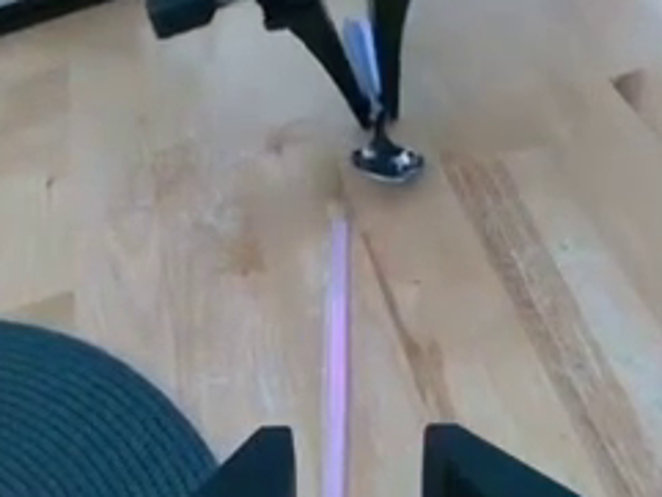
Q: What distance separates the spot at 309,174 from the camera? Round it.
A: Around 45 centimeters.
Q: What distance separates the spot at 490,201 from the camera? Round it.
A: Around 41 centimeters.
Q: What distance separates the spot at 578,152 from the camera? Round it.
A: Around 42 centimeters.
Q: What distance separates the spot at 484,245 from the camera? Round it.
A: Around 39 centimeters.
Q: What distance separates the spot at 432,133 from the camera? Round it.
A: Around 45 centimeters.
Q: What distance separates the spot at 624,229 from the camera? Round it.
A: Around 39 centimeters.
